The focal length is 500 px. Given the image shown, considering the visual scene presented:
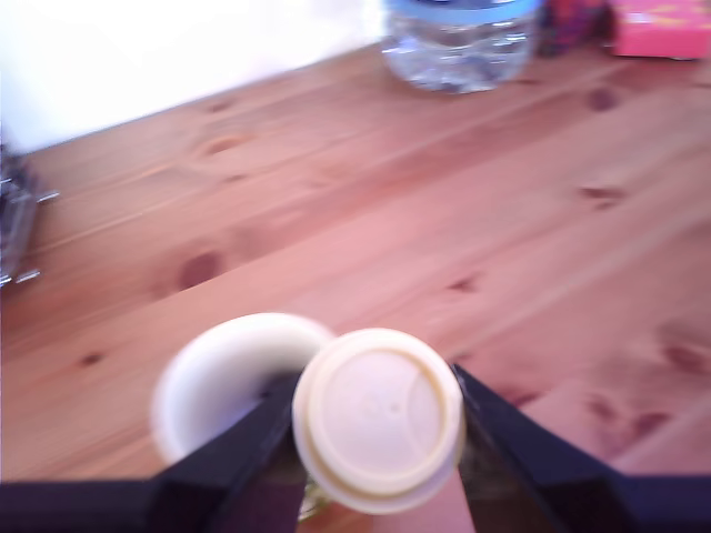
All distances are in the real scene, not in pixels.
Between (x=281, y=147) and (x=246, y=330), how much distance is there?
0.854ft

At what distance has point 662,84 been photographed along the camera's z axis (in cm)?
49.4

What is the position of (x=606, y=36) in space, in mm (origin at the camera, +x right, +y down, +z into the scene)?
(263, -250, 536)

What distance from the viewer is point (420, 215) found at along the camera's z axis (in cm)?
39.2

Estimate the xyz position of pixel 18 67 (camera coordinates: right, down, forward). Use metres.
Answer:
(-0.282, -0.169, 0.414)

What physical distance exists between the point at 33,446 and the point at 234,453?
0.268 meters

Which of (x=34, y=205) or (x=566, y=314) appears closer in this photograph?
(x=566, y=314)

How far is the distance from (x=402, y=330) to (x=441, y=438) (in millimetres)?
223

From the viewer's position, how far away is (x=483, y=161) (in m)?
0.431

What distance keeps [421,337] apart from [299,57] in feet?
1.184

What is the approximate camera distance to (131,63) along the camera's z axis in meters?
0.458

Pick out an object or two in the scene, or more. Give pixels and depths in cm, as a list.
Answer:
- capsule (378,415): 10.4 cm

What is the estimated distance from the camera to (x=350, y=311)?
0.336m

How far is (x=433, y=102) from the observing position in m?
0.490

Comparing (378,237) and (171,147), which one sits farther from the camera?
(171,147)

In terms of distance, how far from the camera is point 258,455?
8.5 cm

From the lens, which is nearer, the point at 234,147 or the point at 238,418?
the point at 238,418

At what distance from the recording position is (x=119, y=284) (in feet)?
1.177
